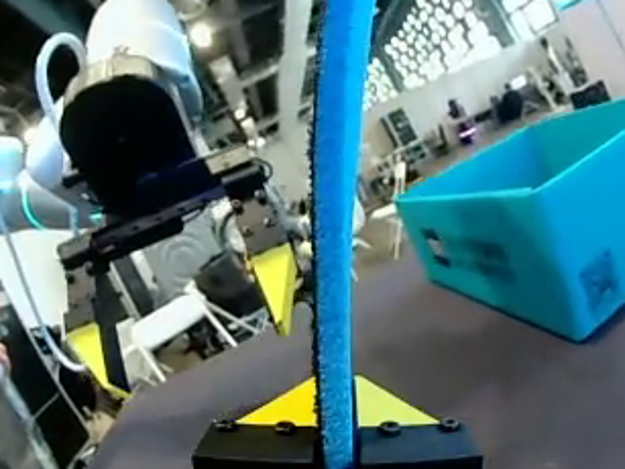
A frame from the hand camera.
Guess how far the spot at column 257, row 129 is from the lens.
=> 24.3 feet.
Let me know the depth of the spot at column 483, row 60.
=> 21.0 feet.
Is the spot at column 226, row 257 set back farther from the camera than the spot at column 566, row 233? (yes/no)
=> Yes.
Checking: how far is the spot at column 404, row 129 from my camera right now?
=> 22.8 feet.
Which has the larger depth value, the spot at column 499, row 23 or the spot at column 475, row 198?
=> The spot at column 499, row 23.
